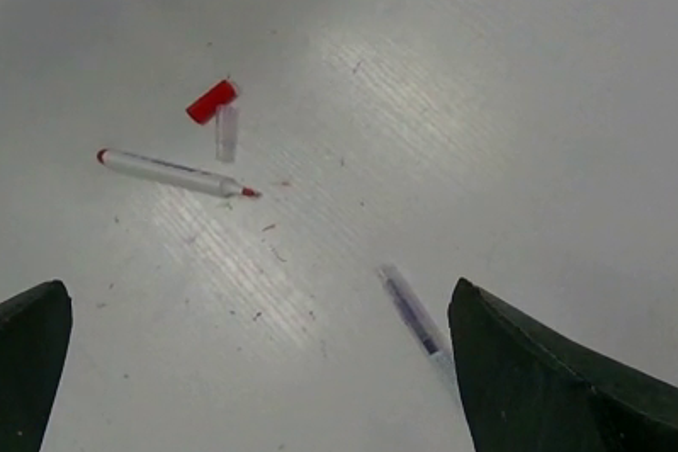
### Reading the picture as a north-up map, is the white pen at [128, 163] further south than the red cap at [223, 92]?
[a] yes
[b] no
[a]

### If a wipe transition reveals the image starting from the right edge, is the gripper revealed after or before the white pen at [128, 163]?
[a] after
[b] before
[b]

### In OpenGL-style texture coordinates with v = 0 at the bottom of the image, which has the greater v, the white pen at [128, 163] or the red cap at [223, 92]?
[a] the white pen
[b] the red cap
[b]

